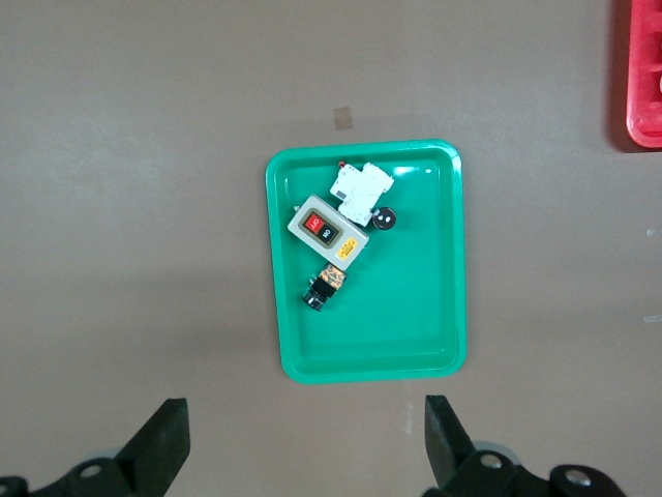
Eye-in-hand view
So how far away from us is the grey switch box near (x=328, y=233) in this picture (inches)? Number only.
20.7

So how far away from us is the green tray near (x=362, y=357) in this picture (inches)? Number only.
23.5

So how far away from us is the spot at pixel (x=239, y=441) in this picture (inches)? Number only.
24.6

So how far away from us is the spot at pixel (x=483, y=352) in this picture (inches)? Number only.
23.5

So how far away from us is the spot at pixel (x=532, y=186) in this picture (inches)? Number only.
22.2

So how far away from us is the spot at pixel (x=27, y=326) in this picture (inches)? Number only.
23.9

